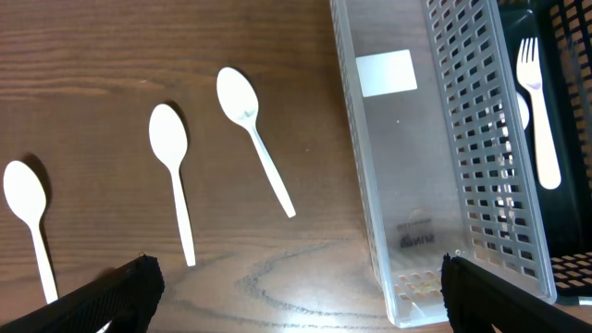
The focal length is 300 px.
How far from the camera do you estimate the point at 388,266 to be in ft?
0.752

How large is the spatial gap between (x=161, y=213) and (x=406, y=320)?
9.90 inches

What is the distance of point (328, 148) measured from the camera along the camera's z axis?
1.057ft

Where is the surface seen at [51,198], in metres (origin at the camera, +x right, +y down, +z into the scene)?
(-0.262, 0.034, 0.315)

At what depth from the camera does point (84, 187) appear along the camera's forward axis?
316mm

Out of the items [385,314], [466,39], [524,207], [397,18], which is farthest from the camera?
[397,18]

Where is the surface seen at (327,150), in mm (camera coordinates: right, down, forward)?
(32, -18, 322)

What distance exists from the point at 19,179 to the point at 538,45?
1.850 ft

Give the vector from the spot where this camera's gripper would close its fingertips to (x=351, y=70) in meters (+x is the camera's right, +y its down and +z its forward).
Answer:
(0.044, -0.113, 0.152)

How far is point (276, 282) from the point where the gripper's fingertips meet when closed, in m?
0.233

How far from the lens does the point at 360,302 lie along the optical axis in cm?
31.0

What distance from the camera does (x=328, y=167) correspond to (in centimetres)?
32.1

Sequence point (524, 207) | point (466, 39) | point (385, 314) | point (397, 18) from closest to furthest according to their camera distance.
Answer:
point (524, 207), point (466, 39), point (385, 314), point (397, 18)

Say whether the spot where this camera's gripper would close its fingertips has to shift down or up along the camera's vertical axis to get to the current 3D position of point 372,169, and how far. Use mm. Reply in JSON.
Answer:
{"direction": "up", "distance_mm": 31}

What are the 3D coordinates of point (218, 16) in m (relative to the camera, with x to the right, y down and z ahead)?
(-0.089, -0.168, 0.332)

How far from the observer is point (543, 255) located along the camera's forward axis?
0.729 feet

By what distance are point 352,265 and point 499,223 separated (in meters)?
0.141

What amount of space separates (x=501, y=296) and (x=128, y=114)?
354 mm

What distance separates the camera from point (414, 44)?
0.330 m

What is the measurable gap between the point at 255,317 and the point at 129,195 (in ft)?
0.602

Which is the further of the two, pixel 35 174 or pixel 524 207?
pixel 35 174

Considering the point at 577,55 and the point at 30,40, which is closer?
the point at 577,55

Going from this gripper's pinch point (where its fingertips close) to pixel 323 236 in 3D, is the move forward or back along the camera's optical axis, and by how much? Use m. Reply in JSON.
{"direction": "forward", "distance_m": 0.220}

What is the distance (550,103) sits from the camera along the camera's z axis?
0.315 metres

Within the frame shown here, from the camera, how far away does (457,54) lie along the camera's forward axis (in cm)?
29.0

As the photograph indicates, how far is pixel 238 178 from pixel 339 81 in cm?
15.1

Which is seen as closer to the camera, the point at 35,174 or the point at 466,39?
the point at 466,39
